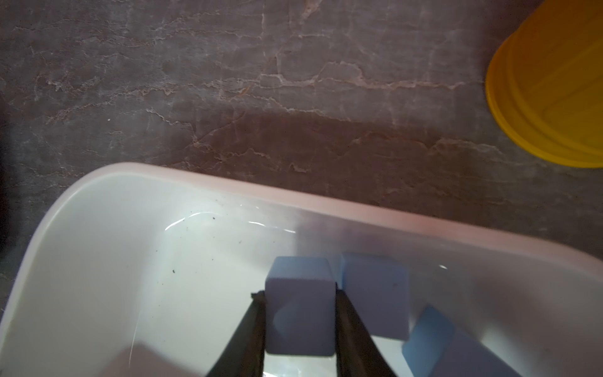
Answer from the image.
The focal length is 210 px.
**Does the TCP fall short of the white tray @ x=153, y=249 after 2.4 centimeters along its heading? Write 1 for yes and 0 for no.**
1

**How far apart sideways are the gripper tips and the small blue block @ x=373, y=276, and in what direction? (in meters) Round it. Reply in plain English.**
The arm's lateral step to align the jaws with the small blue block @ x=373, y=276 is 0.04 meters right.

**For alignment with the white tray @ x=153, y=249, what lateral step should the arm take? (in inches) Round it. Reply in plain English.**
The lateral move that lines the hand up with the white tray @ x=153, y=249 is 4 inches left.

